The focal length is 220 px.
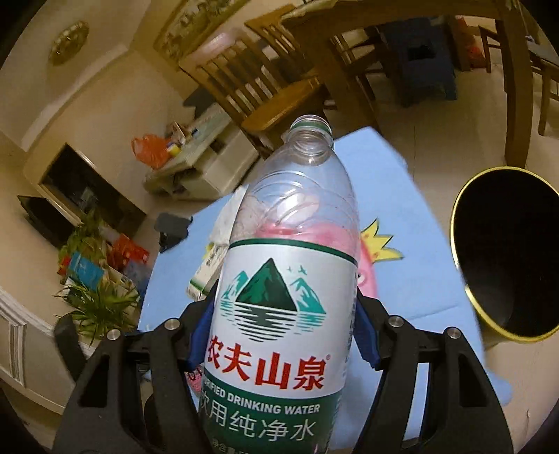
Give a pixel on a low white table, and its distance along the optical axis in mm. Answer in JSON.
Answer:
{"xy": [206, 156], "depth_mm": 1357}

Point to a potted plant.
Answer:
[98,304]

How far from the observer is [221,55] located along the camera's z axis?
2.803 ft

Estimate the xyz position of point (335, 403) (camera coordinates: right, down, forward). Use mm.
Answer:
(21, 71, 61)

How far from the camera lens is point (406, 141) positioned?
916mm

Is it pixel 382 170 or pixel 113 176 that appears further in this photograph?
pixel 113 176

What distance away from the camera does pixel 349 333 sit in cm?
7.7

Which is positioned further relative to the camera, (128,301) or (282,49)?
(282,49)

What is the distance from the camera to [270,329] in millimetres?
66

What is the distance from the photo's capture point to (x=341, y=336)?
7.2cm

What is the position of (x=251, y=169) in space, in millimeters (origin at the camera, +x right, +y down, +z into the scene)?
(-237, -422, 1586)

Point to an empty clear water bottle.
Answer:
(287, 279)

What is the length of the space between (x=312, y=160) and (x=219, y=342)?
9.4 cm

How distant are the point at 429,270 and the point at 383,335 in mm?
162

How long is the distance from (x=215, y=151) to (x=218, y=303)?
1544 millimetres

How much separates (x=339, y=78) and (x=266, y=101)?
53.4 cm

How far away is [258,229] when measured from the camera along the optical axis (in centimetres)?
8.5

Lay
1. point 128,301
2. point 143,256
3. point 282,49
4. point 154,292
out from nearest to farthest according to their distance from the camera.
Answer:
1. point 154,292
2. point 128,301
3. point 282,49
4. point 143,256

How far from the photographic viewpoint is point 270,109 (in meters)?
0.891

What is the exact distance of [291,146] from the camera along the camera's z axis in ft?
0.376
